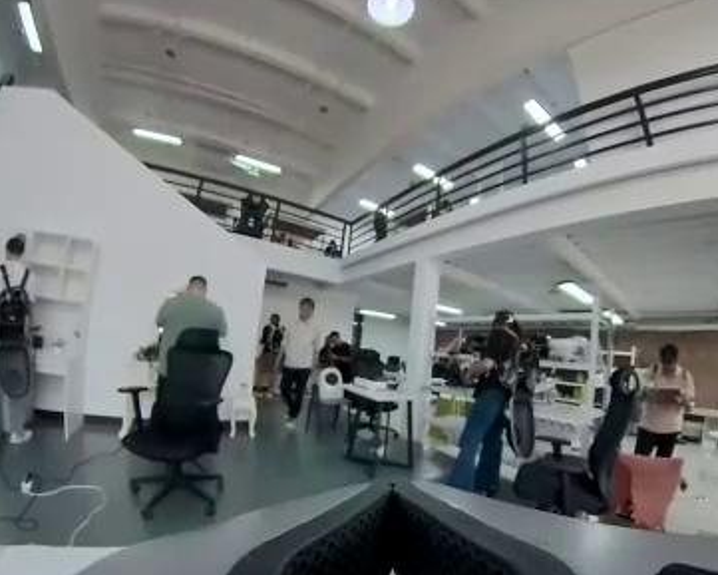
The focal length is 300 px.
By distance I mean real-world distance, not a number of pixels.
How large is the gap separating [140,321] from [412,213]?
156.11 inches

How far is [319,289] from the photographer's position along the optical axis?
6.305m

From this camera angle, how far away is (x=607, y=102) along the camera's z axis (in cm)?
218.5

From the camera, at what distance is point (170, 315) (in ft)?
7.811

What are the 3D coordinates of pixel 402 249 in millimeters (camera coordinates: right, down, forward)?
(596, -528, 4127)

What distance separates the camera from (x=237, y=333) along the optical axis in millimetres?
3338

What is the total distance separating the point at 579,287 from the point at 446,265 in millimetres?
2039

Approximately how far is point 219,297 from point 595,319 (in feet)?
12.154

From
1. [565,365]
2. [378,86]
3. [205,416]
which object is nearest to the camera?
[205,416]

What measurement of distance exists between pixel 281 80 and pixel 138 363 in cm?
550.3

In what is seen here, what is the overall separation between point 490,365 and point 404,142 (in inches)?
176.53

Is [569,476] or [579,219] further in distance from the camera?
[579,219]

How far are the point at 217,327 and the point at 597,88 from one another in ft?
14.792

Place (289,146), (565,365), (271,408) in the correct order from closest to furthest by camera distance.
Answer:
1. (565,365)
2. (271,408)
3. (289,146)

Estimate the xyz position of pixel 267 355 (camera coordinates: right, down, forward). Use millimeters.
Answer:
(-1704, 1217, 5359)

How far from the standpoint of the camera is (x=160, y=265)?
9.704 ft

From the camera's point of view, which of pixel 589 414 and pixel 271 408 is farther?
pixel 271 408

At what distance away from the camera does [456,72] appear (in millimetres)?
4099

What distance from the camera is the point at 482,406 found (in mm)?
1961

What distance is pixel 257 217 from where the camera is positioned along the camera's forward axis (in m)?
5.390

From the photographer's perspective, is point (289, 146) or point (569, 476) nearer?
point (569, 476)

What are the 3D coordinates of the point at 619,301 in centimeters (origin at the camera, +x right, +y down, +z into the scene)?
(454.2, 8.8, 421.7)

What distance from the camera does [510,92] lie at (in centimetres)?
475.6
